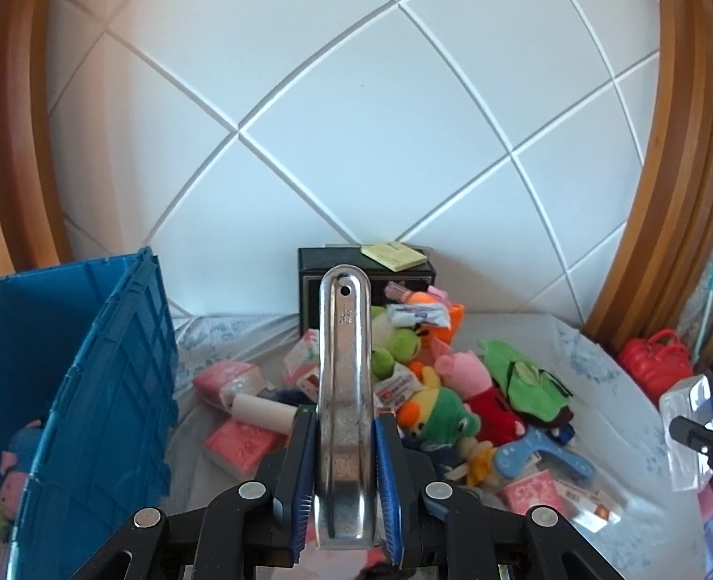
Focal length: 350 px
Quick one: depth of the spot at pixel (622, 313)? Use centimeters. Leave out the unit. 90.1
Camera distance of the spot at pixel (442, 521)? Use centimeters. Leave out the unit. 6.7
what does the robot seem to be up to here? it seems to be picking up items from a cluttered pile, maybe to sort them into a crate.
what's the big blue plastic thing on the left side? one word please crate
Need to know the nearer one: the spot at pixel (264, 545) or the blue crate at (86, 399). spot at pixel (264, 545)
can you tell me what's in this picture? a gripper holds a shiny metal object in front of a pile of plush toys and pink packets on a cloth-covered surface, with a blue crate on the left and a white padded-looking panel behind.
